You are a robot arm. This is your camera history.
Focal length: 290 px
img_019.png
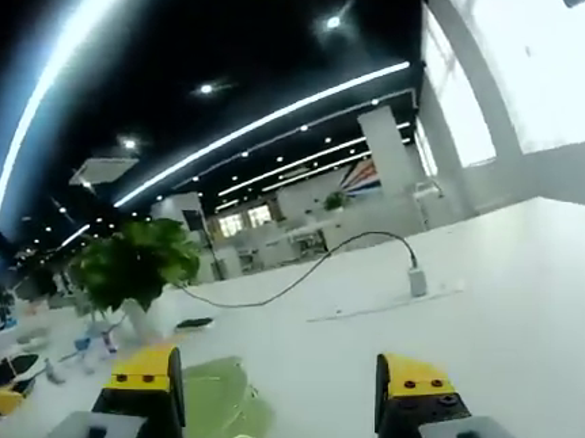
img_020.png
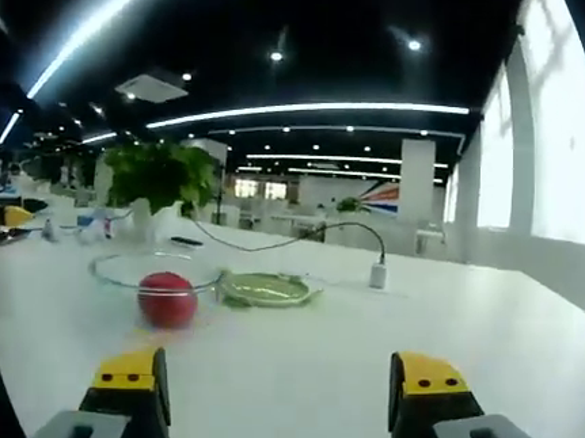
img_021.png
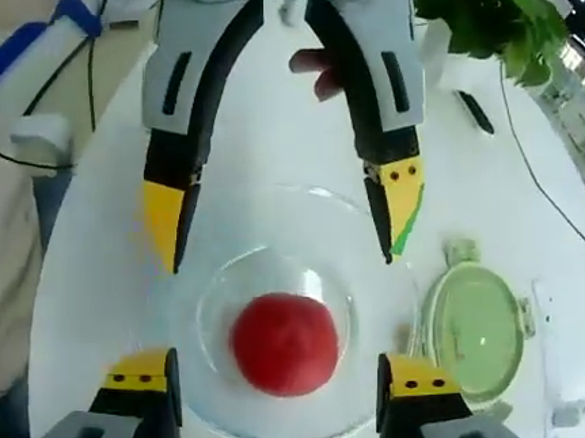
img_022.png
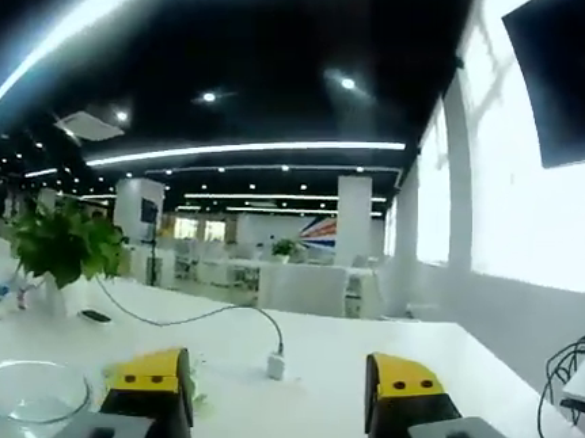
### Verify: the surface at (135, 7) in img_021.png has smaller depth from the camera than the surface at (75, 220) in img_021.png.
no

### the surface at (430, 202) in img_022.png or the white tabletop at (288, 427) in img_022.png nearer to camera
the white tabletop at (288, 427) in img_022.png

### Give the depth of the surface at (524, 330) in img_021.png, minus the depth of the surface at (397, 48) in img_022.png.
-6.4 ft

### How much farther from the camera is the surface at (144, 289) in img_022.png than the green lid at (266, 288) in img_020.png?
2.4 ft

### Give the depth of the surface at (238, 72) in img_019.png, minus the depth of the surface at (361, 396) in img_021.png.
9.2 ft

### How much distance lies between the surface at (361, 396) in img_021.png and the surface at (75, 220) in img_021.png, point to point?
0.9 ft

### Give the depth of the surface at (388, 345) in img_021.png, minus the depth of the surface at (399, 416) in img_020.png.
0.5 ft

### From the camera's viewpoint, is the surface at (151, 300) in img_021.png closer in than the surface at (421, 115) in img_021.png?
no

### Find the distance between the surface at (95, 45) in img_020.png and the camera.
8.5 ft

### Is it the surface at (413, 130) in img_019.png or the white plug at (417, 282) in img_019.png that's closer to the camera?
the white plug at (417, 282) in img_019.png

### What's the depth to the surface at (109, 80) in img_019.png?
7.4 ft

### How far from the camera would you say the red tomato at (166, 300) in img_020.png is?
0.9 ft

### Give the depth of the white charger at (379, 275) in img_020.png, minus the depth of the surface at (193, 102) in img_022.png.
-8.8 ft

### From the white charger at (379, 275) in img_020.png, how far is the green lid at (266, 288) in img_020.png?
0.8 ft

